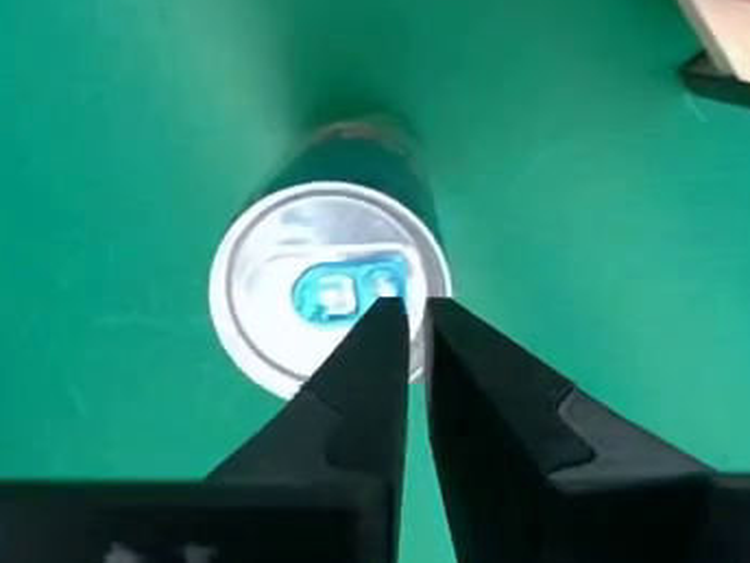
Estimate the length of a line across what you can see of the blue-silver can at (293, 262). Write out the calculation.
Real size ≈ 4.9 cm
Edges: (212, 274), (438, 242)
Size in the image = sqrt((438 - 212)^2 + (274 - 242)^2) = 228 px
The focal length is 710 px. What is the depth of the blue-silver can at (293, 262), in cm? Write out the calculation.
Distance = focal length * real size / size in the image = 710 * 4.9 / 228 = 15.3 cm
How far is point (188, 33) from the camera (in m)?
0.273
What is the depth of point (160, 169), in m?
0.287
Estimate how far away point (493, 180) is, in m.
0.283
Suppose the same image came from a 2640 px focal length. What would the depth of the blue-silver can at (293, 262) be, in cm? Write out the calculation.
Distance = focal length * real size / size in the image = 2640 * 4.9 / 228 = 56.7 cm
